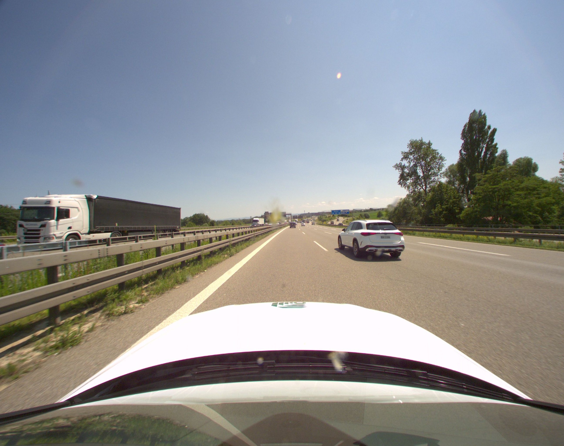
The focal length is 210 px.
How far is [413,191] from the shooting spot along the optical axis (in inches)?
2546

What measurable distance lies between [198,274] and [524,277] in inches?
358

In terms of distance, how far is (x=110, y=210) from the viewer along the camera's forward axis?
18.7 meters

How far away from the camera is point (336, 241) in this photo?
17395mm

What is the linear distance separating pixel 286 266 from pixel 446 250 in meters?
9.22

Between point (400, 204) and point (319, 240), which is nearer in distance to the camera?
point (319, 240)

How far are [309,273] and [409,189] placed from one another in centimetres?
7593

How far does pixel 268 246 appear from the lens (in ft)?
46.0

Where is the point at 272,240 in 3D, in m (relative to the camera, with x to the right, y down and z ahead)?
(-1.24, 1.67, 19.25)

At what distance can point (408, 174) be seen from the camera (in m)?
65.8

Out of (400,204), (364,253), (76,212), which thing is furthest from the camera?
(400,204)

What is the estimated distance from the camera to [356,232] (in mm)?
9428

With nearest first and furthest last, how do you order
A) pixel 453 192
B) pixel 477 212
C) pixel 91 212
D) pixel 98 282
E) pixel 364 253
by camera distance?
pixel 98 282 < pixel 364 253 < pixel 91 212 < pixel 477 212 < pixel 453 192

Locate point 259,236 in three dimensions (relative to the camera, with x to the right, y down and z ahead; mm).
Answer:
(-2973, 1591, 23228)

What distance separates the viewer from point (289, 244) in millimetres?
15810

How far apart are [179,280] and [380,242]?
6309mm

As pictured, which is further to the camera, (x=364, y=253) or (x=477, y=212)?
(x=477, y=212)

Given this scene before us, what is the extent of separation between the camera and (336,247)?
1322 centimetres

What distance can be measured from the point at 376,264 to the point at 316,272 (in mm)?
2596

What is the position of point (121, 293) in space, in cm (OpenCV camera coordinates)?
(-343, 147, 441)

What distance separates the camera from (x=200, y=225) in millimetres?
71782

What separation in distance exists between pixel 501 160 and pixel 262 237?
69.9m
